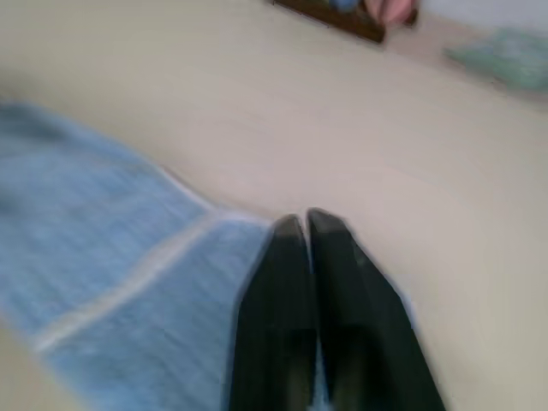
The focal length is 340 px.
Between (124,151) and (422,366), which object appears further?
(124,151)

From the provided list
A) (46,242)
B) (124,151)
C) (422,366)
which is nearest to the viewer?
(422,366)

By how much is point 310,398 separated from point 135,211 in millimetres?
166

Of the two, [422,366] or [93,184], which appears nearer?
[422,366]

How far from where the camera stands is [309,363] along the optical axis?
0.065m

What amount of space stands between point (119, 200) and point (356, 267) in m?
0.179

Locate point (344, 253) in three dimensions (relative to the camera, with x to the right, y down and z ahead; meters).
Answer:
(0.016, 0.010, 0.070)

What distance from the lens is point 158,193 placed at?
217 millimetres

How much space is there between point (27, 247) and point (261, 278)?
0.170 metres

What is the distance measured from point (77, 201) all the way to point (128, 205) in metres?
0.031

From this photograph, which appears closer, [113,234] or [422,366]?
[422,366]

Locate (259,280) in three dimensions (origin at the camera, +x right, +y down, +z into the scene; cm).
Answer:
(-0.2, 1.6, 7.0)

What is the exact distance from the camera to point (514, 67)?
14.86 inches

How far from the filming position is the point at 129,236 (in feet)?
0.623

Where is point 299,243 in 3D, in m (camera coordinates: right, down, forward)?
(0.007, 0.009, 0.077)

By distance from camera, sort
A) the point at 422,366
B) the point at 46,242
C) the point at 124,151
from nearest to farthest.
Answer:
the point at 422,366, the point at 46,242, the point at 124,151

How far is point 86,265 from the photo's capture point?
0.176 m

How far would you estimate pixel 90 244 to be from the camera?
18.4 centimetres

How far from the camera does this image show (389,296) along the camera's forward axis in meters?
0.064

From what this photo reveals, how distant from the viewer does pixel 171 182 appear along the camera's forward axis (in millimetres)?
226

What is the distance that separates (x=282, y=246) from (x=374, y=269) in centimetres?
2.0

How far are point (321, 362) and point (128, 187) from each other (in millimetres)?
184

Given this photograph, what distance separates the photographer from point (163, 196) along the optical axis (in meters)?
0.215
